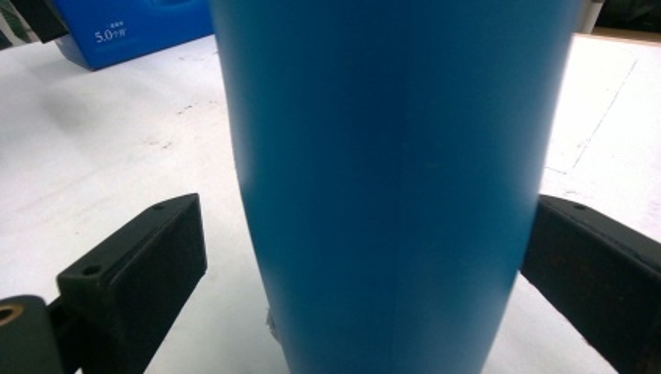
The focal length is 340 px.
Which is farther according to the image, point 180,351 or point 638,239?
point 180,351

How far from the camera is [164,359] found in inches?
4.79

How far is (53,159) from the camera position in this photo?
0.773 feet

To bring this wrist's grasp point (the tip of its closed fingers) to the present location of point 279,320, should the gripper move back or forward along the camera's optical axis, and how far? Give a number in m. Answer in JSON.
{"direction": "back", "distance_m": 0.056}

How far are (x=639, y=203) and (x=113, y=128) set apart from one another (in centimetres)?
34.3

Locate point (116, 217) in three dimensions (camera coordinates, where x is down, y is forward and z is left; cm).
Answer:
(1.7, 18.3, 11.6)

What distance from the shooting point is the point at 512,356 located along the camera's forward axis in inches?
4.48

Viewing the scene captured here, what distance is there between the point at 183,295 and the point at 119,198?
0.146m

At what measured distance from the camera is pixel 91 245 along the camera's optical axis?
0.551 ft

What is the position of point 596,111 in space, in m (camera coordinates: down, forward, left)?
(-0.052, 0.233, -0.185)

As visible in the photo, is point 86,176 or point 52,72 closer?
point 86,176

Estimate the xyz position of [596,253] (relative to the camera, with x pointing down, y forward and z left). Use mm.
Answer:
(14, 69, -55)

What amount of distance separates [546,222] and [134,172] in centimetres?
22.4

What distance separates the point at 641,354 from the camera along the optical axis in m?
0.061

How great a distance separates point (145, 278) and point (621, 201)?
0.675 ft

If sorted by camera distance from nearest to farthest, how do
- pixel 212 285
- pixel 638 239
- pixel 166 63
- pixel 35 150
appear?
pixel 638 239 < pixel 212 285 < pixel 35 150 < pixel 166 63

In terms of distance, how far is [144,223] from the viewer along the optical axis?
0.075 metres

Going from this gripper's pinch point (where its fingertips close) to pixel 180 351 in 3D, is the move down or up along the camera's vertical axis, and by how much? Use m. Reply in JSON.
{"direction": "down", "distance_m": 0.054}

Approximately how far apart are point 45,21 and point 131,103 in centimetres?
8.2

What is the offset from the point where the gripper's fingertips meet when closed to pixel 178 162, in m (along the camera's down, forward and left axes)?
(-0.022, 0.109, 0.108)

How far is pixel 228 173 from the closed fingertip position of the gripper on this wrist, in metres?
0.119

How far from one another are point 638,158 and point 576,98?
0.252 feet

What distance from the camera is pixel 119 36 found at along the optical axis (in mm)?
382

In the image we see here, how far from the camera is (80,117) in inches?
11.33

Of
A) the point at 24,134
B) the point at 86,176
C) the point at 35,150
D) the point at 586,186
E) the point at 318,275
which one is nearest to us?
the point at 318,275

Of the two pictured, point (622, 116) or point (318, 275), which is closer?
point (318, 275)

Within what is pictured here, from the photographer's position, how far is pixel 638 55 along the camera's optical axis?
1.004 ft
